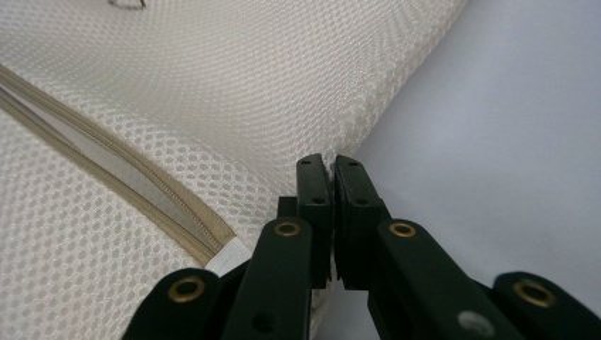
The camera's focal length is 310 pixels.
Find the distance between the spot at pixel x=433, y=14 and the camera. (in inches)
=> Depth: 6.1 in.
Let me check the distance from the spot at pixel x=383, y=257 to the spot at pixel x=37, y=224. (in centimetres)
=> The distance is about 12.5 cm.
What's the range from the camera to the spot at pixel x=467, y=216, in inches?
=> The camera is 5.1 in from the spot at pixel x=467, y=216.
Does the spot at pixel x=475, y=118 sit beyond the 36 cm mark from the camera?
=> no
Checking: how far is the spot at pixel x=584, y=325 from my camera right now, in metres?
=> 0.049 m, roughly.
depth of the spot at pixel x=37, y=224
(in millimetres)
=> Maybe 113 mm.
